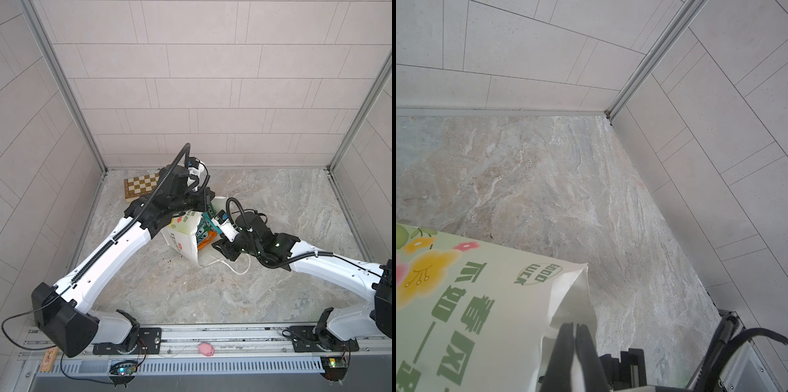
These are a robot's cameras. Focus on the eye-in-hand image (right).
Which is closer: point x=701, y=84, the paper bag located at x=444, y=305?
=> paper bag located at x=444, y=305
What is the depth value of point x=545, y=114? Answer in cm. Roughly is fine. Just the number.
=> 63
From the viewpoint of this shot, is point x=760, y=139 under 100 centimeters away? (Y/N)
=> Y.
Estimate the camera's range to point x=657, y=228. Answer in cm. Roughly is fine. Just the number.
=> 68
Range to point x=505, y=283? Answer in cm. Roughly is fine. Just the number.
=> 14
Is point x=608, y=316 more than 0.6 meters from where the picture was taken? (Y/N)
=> N.
